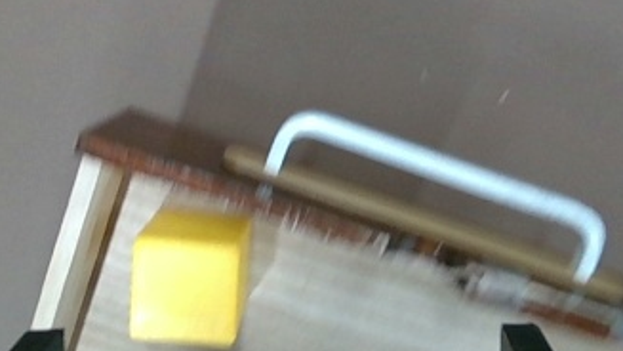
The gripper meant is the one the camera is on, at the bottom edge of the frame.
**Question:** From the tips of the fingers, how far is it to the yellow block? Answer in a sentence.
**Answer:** It measures 7.4 inches.

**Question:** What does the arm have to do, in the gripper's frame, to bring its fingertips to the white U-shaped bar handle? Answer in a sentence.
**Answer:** Move the gripper 0.3 inches right, 0.5 inches up and 7.5 inches forward.

